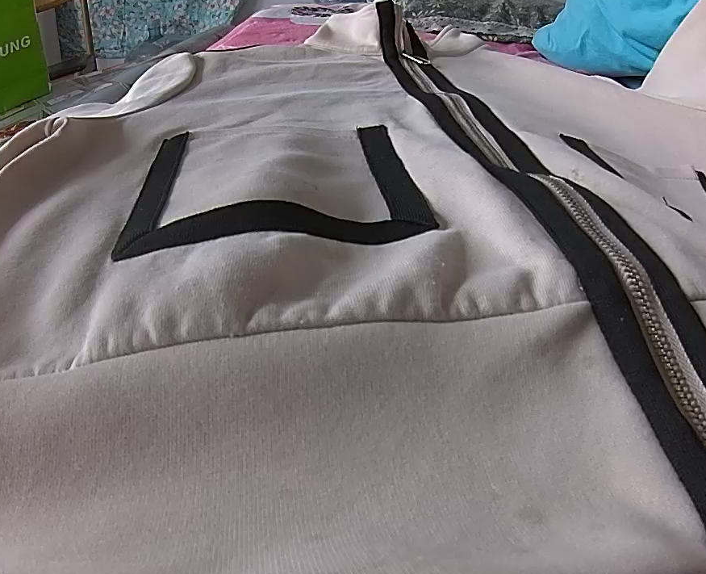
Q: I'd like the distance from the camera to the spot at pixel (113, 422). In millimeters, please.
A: 82 mm
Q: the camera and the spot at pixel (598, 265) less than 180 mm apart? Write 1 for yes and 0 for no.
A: 1
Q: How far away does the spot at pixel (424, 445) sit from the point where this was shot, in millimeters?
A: 80 mm
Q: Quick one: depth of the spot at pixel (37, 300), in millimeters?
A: 119 mm
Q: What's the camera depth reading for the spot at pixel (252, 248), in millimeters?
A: 118 mm
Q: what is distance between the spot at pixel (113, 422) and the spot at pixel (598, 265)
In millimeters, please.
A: 118 mm
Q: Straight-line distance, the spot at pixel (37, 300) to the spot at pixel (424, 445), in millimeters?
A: 110 mm
